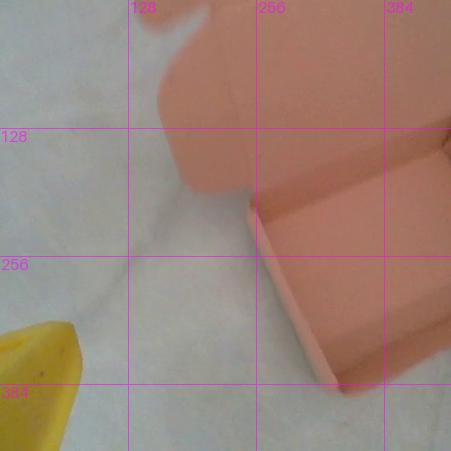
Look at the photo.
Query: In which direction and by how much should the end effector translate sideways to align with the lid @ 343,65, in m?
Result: 0.039 meters to the right
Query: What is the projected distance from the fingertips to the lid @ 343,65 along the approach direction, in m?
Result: About 0.164 meters
